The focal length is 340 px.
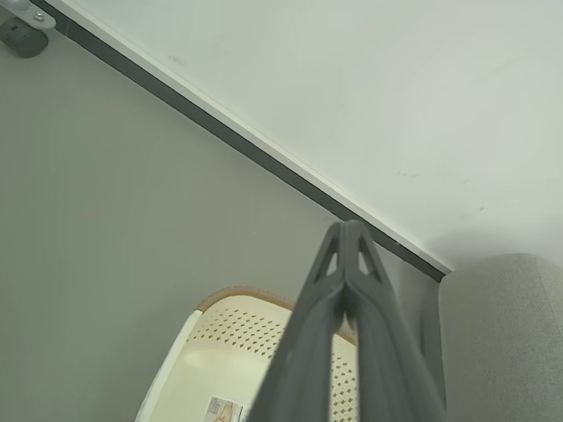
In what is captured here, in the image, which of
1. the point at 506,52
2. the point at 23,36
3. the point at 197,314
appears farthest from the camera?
the point at 23,36

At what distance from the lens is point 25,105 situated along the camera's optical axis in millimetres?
562

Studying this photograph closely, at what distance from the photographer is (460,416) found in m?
0.50

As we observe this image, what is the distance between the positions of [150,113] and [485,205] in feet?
2.38

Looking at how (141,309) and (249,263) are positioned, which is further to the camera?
(249,263)

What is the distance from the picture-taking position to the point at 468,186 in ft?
2.15

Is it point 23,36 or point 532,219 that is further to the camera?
point 532,219

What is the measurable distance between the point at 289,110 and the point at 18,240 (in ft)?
1.51

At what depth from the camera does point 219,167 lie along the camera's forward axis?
0.70 metres

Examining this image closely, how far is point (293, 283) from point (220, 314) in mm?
215

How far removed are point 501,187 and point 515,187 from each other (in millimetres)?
27

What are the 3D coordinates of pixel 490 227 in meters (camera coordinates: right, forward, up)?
(0.496, 0.708, -0.039)

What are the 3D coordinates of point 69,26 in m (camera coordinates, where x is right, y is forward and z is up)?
(-0.372, 0.645, 0.327)

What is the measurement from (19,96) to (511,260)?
90.2 centimetres

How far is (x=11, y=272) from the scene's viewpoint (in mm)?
445

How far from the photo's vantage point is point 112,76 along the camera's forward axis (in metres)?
0.67

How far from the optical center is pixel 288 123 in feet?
2.21

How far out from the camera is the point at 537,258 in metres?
0.57

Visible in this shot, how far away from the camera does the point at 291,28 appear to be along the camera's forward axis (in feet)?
1.82

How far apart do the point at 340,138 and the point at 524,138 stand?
1.168 ft

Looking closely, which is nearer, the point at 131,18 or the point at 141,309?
the point at 141,309

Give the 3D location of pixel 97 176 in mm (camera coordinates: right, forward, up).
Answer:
(-281, 566, 54)

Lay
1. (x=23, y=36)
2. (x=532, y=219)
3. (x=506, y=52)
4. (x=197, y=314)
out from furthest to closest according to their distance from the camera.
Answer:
(x=532, y=219)
(x=23, y=36)
(x=506, y=52)
(x=197, y=314)
